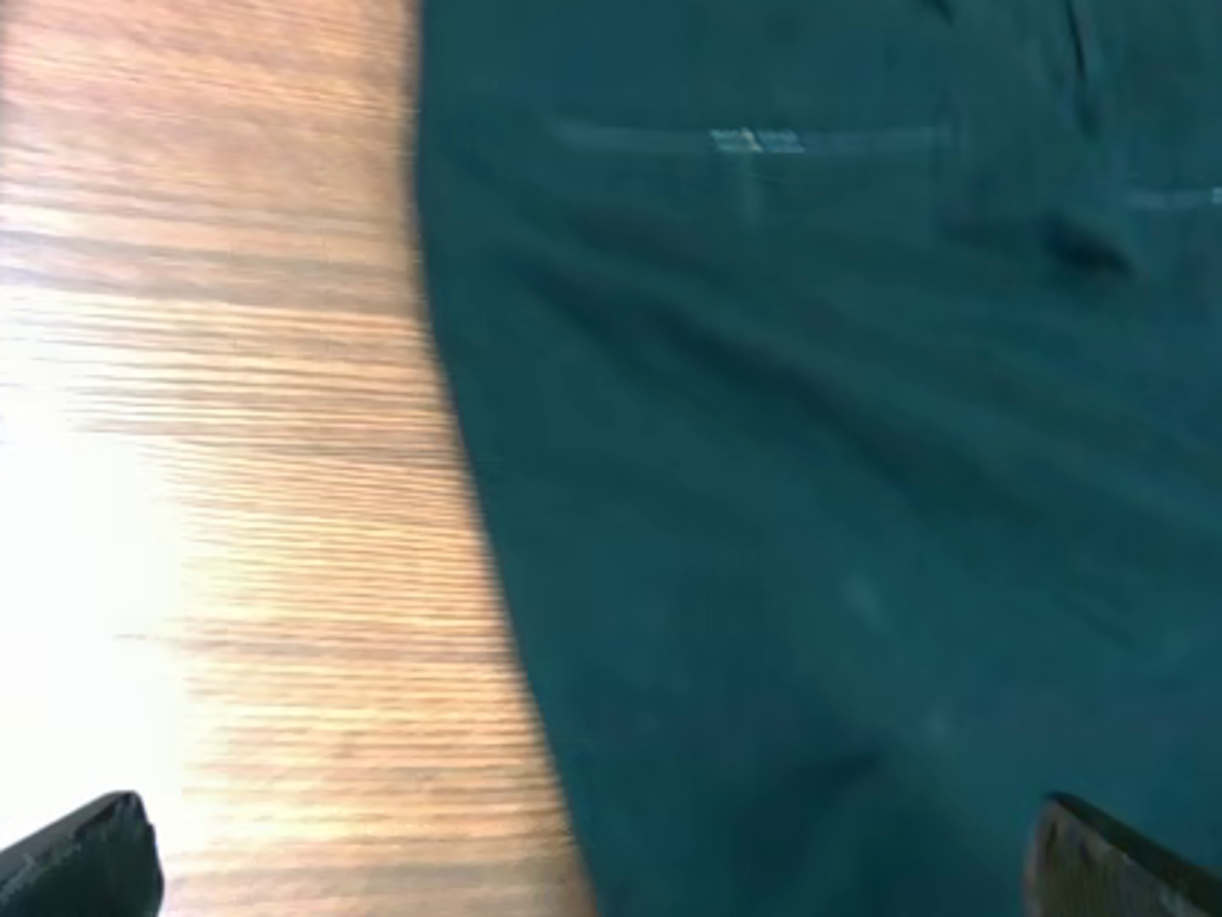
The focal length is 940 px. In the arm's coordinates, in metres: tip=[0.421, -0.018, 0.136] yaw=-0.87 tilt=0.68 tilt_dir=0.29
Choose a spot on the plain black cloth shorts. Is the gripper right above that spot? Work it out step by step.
Plain black cloth shorts: pixel (978, 292)
Spot straight below the gripper: (404, 731)
Gap right in the image ≈ 0.187 m
Gap up in the image ≈ 0.144 m
Image right, in the arm's axes = (cos(yaw), sin(yaw)) = (cos(-0.87), sin(-0.87)) = (0.645, -0.764)
Image up, in the arm's axes = (-sin(yaw), cos(yaw)) = (0.764, 0.645)
Move = gap right × image right + gap up × image up = 0.187 × (0.645, -0.764) + 0.144 × (0.764, 0.645) = (0.231, -0.050) m
Goal = tip + move = (0.421, -0.018) + (0.231, -0.050) = (0.652, -0.068) m
Distance to move = √(0.231² + (-0.050)²) = 0.236 m
Lined up (within 0.02 m)? 0.236 ≥ 0.02, so no
